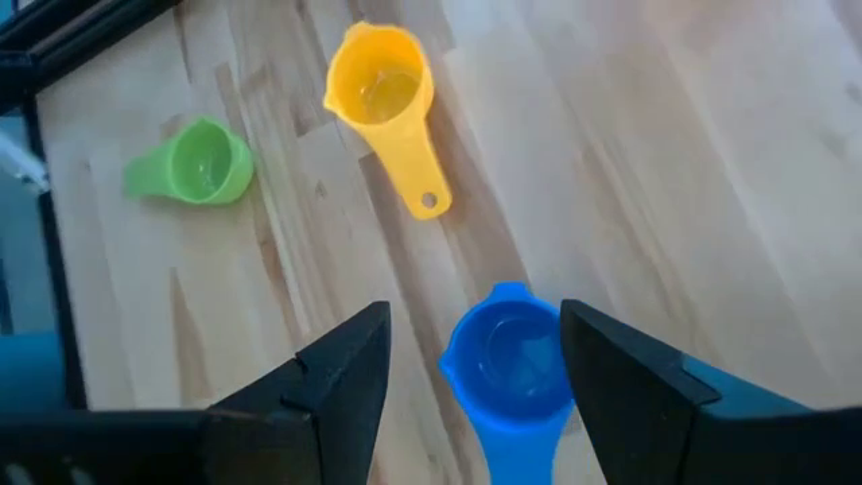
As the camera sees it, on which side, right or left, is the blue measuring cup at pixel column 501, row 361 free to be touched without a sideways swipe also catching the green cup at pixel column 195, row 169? right
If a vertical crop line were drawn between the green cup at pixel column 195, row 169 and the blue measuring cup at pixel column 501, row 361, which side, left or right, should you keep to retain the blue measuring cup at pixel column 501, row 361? right
